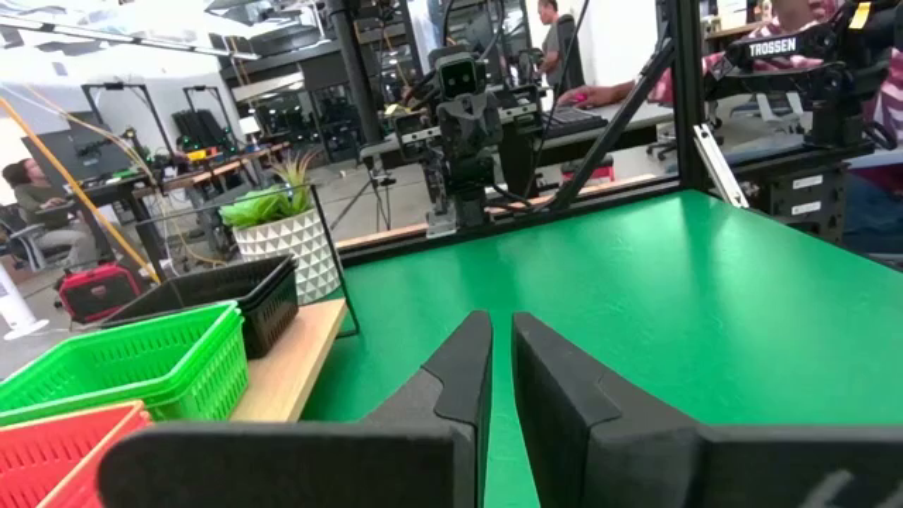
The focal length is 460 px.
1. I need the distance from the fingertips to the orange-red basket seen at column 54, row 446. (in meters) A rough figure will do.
0.30
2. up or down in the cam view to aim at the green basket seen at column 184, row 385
down
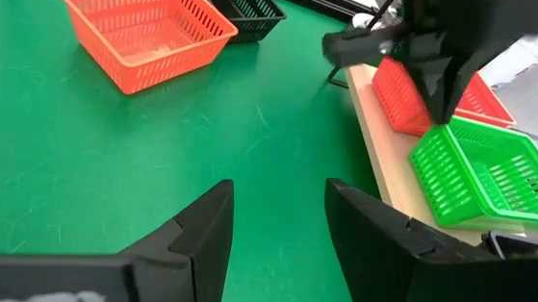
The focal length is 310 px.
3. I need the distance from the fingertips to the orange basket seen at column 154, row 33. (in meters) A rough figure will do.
0.34
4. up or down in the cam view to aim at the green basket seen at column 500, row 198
down
